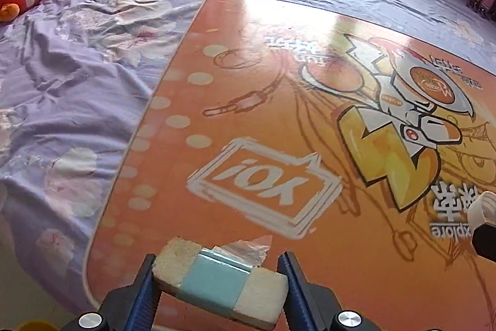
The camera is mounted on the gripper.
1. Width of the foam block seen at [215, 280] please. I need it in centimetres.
2.1
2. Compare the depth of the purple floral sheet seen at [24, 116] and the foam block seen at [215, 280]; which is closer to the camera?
foam block
